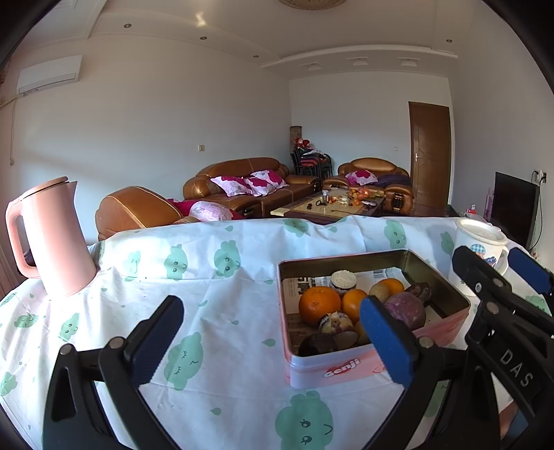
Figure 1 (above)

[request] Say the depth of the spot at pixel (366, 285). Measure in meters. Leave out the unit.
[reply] 0.27
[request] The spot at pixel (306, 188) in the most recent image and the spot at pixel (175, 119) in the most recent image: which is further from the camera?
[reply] spot at pixel (306, 188) in the most recent image
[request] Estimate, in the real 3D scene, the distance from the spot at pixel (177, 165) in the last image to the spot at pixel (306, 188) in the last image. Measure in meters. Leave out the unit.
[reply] 1.93
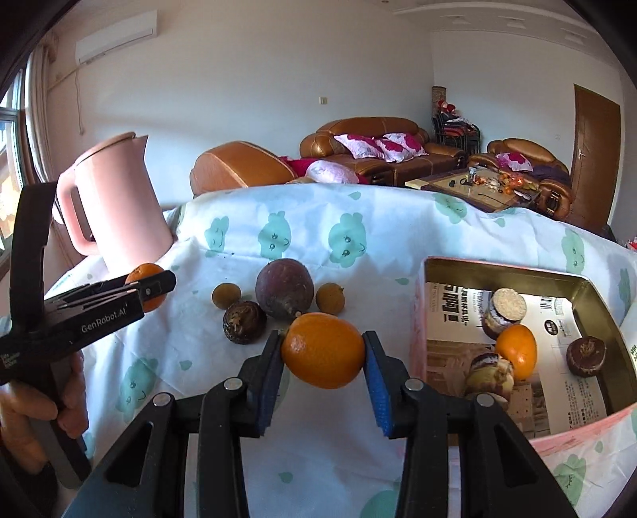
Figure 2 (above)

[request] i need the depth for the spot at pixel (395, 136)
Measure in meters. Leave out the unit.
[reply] 2.50
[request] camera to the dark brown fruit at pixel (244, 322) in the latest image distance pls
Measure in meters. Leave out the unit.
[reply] 0.19
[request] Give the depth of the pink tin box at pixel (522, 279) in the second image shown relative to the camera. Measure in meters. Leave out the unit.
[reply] 0.17
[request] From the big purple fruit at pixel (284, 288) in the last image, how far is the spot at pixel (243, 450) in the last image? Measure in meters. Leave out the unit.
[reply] 0.12
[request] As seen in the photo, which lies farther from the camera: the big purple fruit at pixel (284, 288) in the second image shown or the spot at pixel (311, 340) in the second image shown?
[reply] big purple fruit at pixel (284, 288) in the second image shown
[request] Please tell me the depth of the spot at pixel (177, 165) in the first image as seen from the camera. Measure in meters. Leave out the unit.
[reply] 2.41
